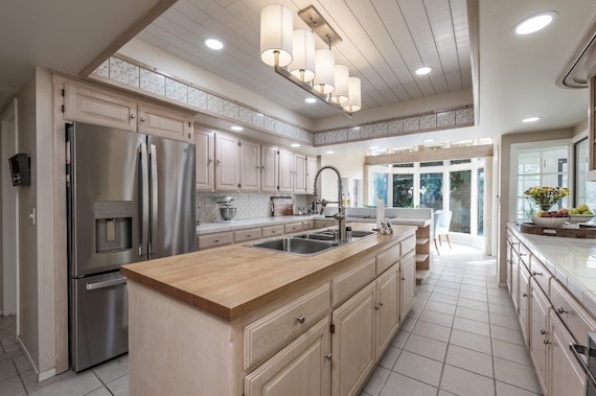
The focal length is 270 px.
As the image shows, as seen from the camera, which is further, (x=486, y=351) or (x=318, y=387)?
(x=486, y=351)

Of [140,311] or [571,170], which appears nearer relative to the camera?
[140,311]

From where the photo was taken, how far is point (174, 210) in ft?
8.34

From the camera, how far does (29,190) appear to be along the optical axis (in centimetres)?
215

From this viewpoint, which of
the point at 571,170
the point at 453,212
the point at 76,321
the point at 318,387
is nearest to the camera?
the point at 318,387

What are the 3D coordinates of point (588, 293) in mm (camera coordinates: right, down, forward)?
(1087, 357, 955)

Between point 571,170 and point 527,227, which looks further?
point 571,170

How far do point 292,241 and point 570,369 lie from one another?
5.34 ft

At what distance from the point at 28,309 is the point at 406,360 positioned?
296cm

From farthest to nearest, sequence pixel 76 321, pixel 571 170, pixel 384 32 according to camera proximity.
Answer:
pixel 571 170
pixel 384 32
pixel 76 321

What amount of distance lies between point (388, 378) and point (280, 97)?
352cm

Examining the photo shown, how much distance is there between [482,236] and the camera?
678cm

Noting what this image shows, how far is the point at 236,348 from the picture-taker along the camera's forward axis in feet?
2.80

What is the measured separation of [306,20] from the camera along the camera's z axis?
2.25m

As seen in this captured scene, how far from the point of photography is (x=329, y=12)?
2.15 m

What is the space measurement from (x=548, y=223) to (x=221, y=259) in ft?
9.37

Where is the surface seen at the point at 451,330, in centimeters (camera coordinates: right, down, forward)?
(147, 128, 250)

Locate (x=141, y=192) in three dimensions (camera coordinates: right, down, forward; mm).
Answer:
(-1284, -38, 2313)

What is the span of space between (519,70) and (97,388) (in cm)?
366

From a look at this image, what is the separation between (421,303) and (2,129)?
4.96 metres

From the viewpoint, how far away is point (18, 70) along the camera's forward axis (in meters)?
2.04

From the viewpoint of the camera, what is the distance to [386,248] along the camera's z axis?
6.71ft

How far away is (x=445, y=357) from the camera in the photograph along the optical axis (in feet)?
6.81
